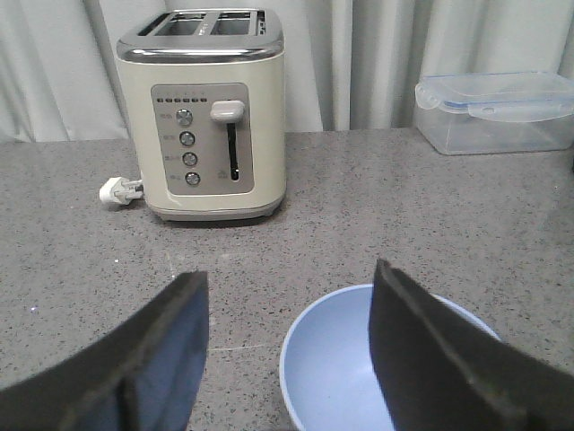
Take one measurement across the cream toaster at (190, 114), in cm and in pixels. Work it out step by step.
True size: about 14.2 cm
Edges: (128, 116), (284, 112)
Apparent size = sqrt((284 - 128)^2 + (116 - 112)^2) = 156 px
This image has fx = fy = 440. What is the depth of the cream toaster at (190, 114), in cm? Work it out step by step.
Distance = focal length * true size / apparent size = 440 * 14.2 / 156 = 40.1 cm
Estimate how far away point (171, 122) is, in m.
0.39
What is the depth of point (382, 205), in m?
0.49
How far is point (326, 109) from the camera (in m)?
0.69
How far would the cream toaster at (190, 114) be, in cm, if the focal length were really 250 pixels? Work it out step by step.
Distance = focal length * true size / apparent size = 250 * 14.2 / 156 = 22.8 cm
